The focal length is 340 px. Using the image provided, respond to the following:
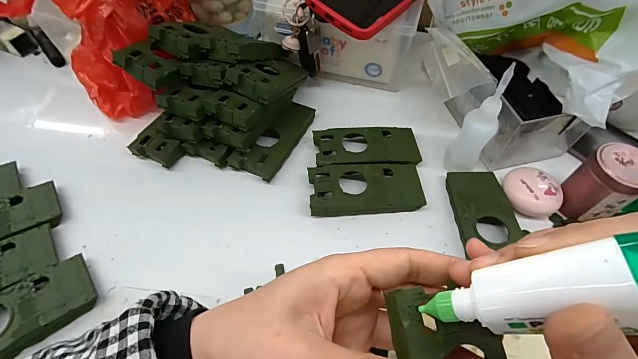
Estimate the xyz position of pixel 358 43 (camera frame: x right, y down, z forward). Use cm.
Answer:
(4.4, -15.0, 36.8)

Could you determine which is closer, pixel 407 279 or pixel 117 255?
pixel 407 279

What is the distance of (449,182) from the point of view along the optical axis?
31.6 cm

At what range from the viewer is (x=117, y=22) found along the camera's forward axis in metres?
0.314

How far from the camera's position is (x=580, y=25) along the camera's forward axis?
26.9 cm

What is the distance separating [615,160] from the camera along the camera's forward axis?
0.259m

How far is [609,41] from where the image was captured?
252 mm

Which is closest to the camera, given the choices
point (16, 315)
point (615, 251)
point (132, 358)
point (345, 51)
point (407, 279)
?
point (615, 251)

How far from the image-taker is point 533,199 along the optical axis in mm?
290

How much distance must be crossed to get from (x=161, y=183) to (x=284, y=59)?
0.189 metres

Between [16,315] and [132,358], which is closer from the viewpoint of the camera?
[132,358]

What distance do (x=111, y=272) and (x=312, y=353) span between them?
22.0 cm

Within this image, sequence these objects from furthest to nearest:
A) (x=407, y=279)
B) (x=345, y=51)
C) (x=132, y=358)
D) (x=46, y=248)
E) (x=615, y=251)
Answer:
1. (x=345, y=51)
2. (x=46, y=248)
3. (x=407, y=279)
4. (x=132, y=358)
5. (x=615, y=251)

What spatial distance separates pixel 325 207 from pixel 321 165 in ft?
0.148

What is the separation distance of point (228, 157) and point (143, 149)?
88 mm

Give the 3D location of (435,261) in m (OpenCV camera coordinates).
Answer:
(0.061, 0.043, 0.175)

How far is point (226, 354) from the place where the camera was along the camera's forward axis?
0.149 m

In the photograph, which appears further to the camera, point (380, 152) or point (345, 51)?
point (345, 51)

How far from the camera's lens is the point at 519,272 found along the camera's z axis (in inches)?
4.64

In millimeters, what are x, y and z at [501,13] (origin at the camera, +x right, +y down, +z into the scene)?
(164, -149, 297)

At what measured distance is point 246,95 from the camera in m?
0.312

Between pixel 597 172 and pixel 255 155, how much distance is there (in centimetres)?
29.0

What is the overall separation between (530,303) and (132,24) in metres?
0.377
